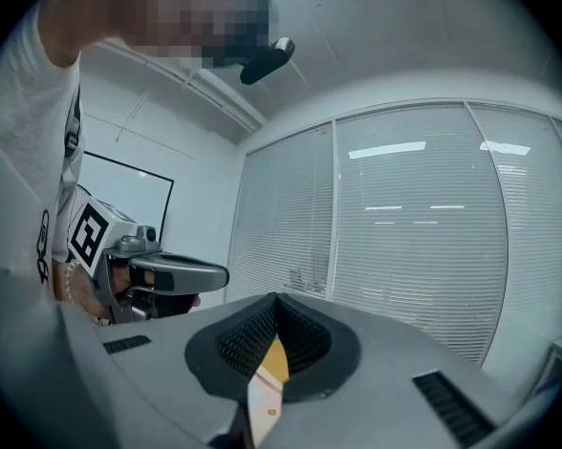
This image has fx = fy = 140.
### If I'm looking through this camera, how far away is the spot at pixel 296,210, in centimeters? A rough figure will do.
111

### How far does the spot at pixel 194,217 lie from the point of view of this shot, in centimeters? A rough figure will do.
144

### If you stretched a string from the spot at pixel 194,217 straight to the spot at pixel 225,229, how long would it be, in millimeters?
373

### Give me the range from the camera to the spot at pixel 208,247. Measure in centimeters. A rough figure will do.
153

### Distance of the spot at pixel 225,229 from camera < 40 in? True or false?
false

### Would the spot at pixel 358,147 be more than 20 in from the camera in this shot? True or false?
true

